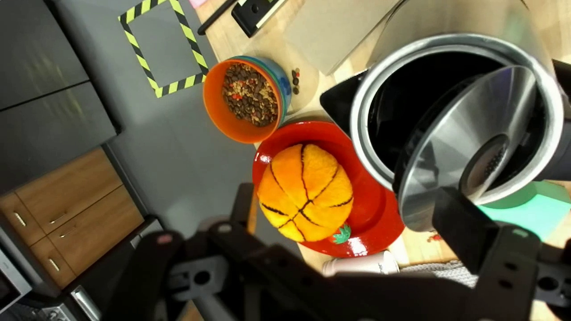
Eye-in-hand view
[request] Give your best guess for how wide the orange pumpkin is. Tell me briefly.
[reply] Roughly 13.5 cm.
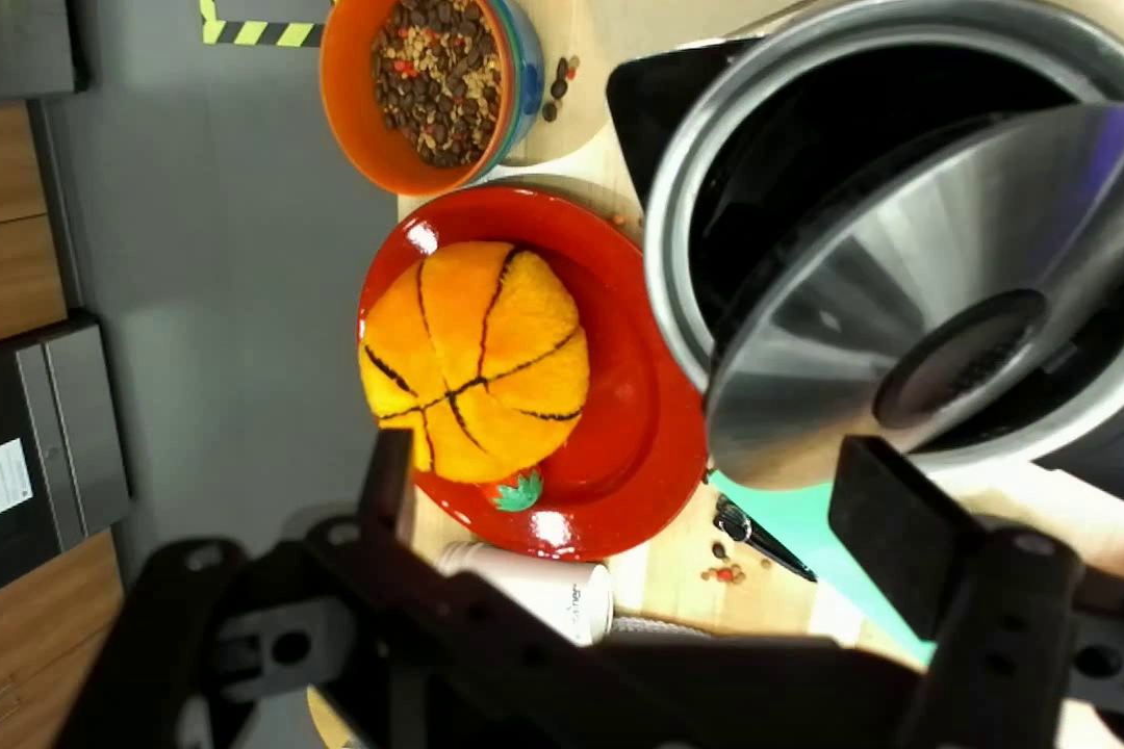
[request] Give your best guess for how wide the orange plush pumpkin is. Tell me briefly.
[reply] Roughly 13.4 cm.
